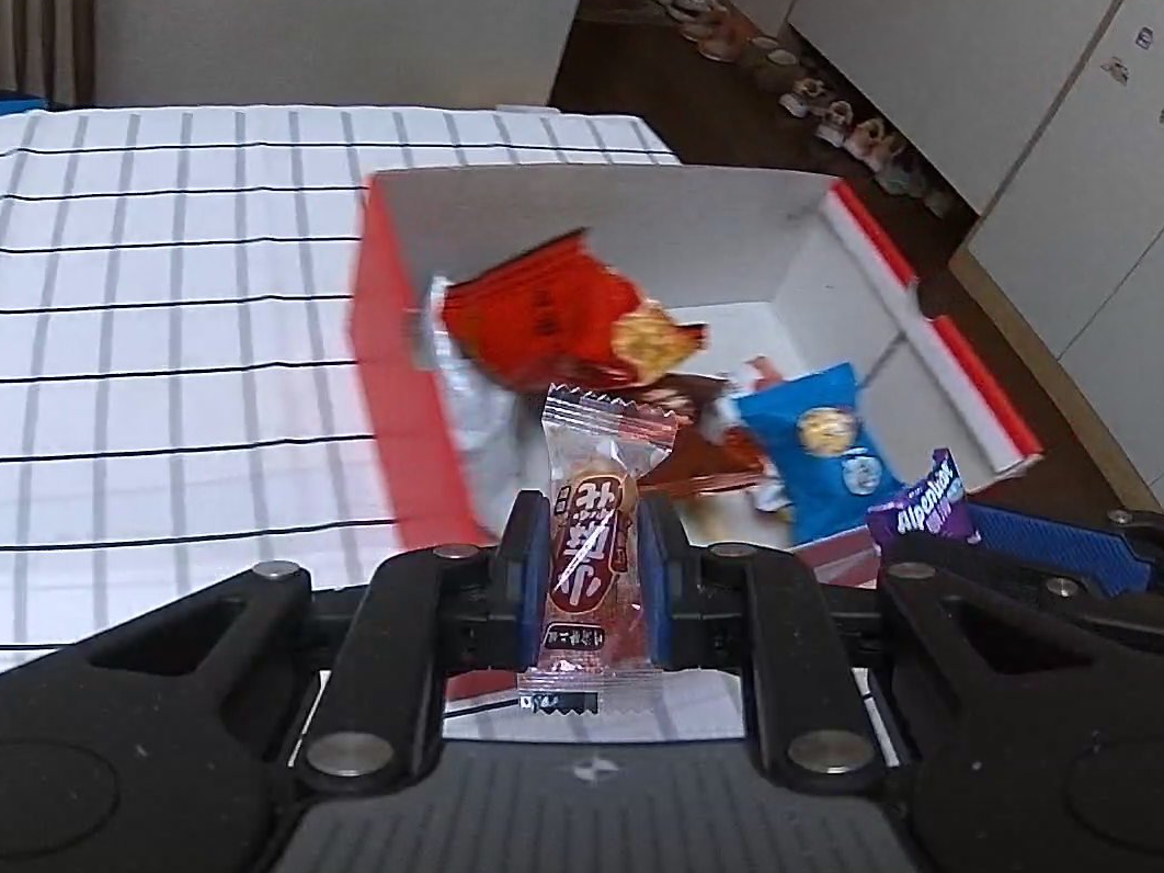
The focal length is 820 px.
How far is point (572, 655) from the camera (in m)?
0.132
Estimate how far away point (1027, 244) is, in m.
1.803
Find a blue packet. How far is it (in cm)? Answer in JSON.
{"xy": [829, 463], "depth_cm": 36.0}
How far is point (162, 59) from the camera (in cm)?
107.3
